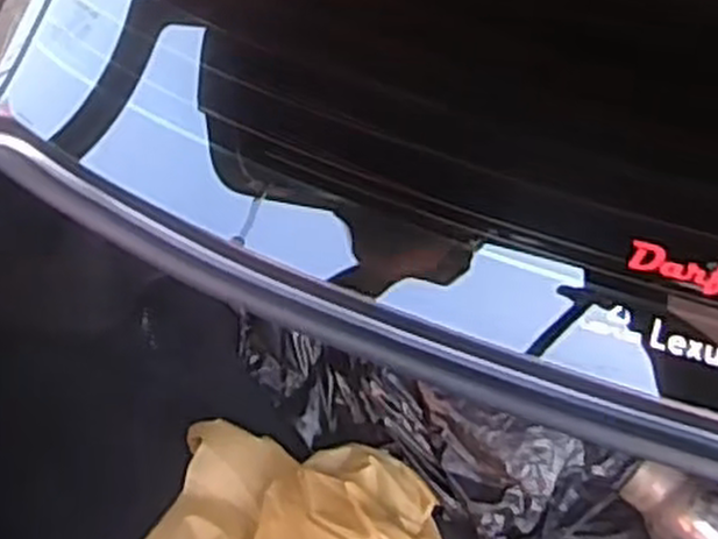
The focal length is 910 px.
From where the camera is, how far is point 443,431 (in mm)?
983

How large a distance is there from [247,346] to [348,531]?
1.108ft

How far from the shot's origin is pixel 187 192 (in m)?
0.99

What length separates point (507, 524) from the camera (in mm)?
970

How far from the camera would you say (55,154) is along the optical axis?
0.66 meters

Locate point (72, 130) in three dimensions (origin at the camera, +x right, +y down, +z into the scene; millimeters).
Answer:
(-226, -109, 691)

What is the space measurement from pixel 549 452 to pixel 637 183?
0.42 meters

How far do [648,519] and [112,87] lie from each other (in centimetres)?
73.5

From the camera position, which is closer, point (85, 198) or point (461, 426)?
point (85, 198)

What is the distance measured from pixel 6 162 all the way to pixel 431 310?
50.6cm

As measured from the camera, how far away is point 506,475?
0.97 metres

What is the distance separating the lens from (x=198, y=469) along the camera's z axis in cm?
97.3

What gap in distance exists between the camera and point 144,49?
0.72m

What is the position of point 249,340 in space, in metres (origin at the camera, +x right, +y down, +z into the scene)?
(-0.141, 0.090, 1.142)

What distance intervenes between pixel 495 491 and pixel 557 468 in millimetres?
71

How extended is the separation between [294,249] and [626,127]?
39.2 centimetres

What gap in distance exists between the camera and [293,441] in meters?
1.12

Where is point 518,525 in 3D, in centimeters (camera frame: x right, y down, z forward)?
(16.1, 26.5, 97.0)

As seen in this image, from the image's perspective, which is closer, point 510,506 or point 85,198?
point 85,198

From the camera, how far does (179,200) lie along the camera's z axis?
3.258ft
